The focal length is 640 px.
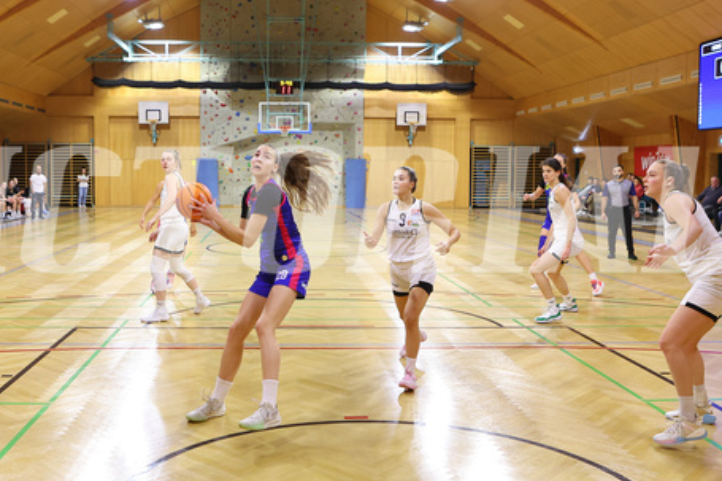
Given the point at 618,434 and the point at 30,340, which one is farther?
the point at 30,340

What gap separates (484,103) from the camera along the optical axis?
89.7 ft

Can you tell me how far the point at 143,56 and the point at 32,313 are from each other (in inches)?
712

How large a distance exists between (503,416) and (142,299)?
17.3 feet

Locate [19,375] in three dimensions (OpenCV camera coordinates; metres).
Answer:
(-2.75, 1.09, 4.94)

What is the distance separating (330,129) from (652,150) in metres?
11.7

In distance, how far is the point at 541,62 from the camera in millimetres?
22247

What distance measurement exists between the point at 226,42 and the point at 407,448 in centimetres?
2079

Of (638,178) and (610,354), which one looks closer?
(610,354)

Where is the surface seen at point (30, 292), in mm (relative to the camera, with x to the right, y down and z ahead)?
(-4489, 715, 8313)

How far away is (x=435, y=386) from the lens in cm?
510

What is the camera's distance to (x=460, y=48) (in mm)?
25322

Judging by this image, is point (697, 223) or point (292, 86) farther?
point (292, 86)

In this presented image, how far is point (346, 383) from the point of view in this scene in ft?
16.7

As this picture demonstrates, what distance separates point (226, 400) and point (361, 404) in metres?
0.97

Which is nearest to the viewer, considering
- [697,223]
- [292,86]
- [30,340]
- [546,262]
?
[697,223]

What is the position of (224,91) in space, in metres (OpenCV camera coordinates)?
(-5.54, -6.05, 25.24)

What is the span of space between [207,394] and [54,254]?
8945 mm

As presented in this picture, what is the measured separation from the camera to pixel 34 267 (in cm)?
1035

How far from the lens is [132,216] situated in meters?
21.0

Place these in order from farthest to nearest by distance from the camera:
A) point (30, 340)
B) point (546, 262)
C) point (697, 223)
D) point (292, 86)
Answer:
point (292, 86), point (546, 262), point (30, 340), point (697, 223)

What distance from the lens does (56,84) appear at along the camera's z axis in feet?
78.1

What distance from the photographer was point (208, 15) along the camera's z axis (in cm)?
2457
